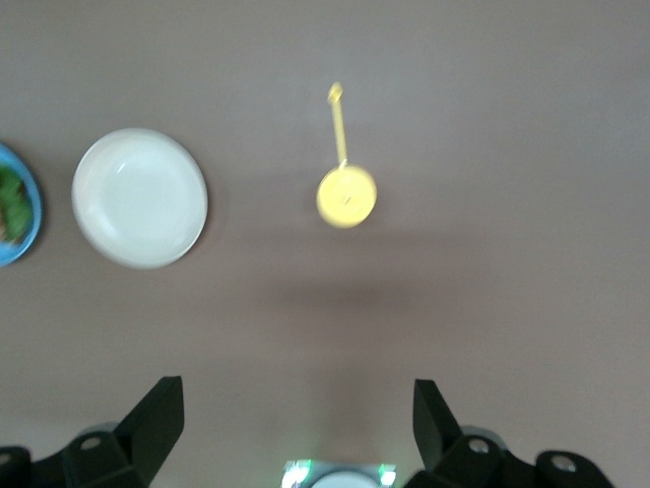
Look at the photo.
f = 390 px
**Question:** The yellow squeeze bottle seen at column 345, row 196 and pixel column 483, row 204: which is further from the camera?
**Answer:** Pixel column 483, row 204, by depth.

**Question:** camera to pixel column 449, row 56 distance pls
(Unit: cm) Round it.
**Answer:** Maybe 54 cm.

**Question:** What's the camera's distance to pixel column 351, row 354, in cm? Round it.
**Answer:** Looks like 65 cm.

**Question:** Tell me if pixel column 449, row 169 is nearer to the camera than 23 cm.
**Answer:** Nope

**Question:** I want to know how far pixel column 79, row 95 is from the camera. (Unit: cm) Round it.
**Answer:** Roughly 57 cm.

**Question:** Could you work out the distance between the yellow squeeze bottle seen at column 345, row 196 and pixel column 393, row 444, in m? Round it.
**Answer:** About 0.49 m, straight-line.

